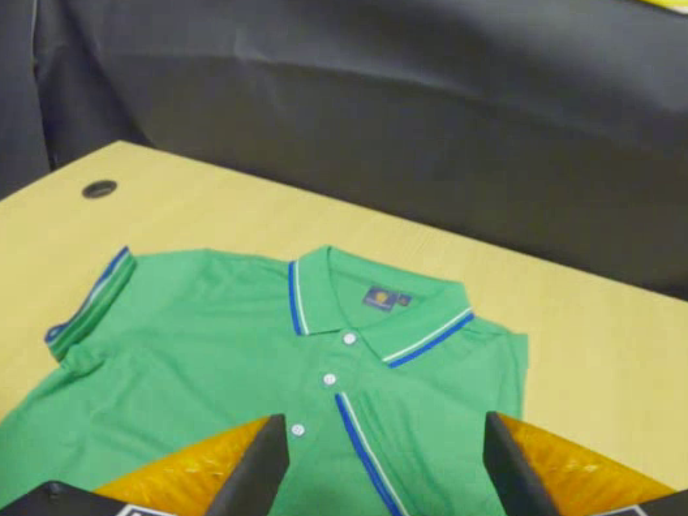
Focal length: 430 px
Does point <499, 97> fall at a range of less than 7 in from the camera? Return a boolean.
False

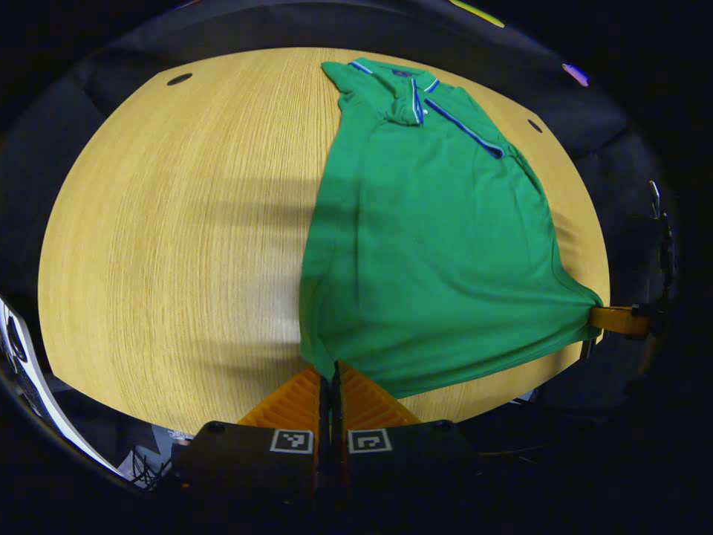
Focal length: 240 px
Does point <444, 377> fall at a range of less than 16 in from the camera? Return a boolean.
True

